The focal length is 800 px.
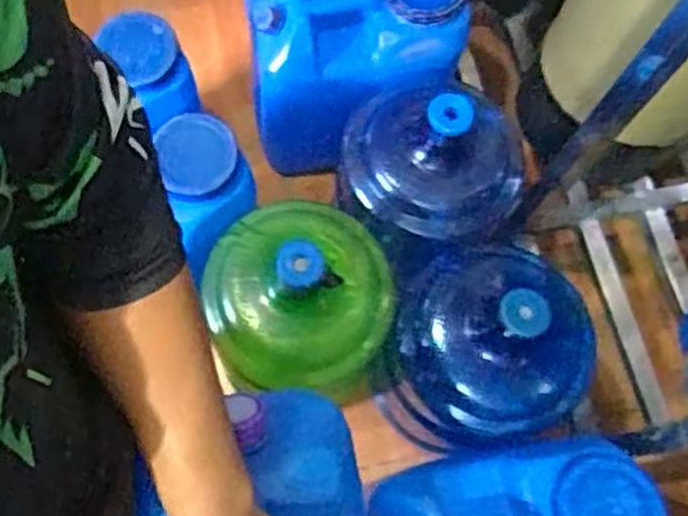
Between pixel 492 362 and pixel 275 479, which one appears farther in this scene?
pixel 492 362

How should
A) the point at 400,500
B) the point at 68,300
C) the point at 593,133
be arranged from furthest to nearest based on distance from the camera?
the point at 593,133 > the point at 400,500 > the point at 68,300

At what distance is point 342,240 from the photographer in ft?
3.470

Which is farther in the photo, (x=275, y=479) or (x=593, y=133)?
(x=593, y=133)

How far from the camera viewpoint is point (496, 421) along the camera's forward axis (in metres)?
1.032

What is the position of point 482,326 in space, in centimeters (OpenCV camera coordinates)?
(17.3, 8.5, 104.7)

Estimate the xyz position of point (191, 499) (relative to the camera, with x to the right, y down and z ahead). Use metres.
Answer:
(-0.088, 0.137, 0.463)

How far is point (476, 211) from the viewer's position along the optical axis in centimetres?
112.9

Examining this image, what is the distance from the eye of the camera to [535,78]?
1.344m

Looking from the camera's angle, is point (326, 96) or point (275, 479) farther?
point (326, 96)

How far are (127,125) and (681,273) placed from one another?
1.150 meters

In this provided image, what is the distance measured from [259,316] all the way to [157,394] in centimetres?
58.8

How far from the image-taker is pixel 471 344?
1046mm

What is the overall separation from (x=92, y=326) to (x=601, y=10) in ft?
3.240

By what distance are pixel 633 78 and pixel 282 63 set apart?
506 mm

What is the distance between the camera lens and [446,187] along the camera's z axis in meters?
1.096

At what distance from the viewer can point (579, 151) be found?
3.678 ft

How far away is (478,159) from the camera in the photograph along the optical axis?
1125 mm

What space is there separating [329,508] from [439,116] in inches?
23.15

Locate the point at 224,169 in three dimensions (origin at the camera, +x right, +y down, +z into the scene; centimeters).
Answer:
(-15.8, -11.7, 103.7)

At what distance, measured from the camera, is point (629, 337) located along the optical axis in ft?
4.227

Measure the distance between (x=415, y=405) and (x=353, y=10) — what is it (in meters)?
0.578

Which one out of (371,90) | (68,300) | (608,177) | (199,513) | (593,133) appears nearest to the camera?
(68,300)
